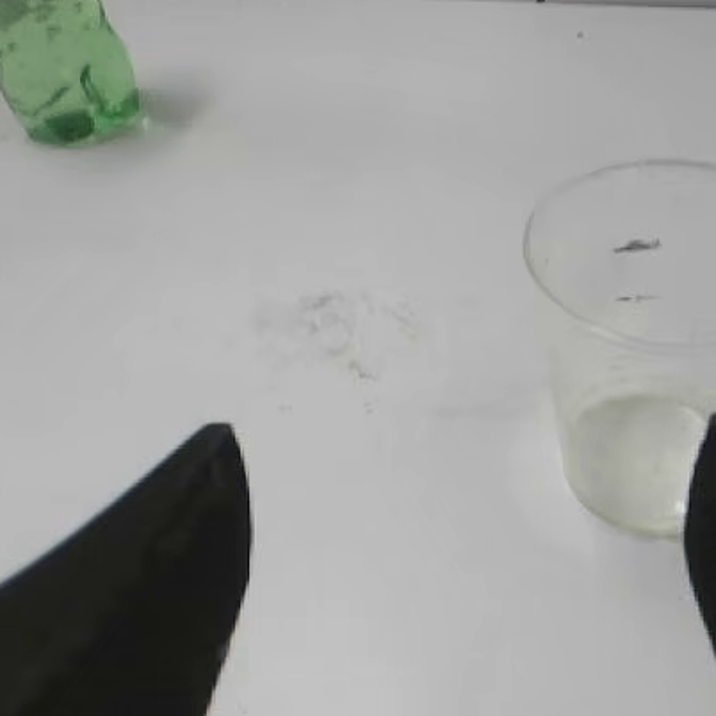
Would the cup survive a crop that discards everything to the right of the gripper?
no
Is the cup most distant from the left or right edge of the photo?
left
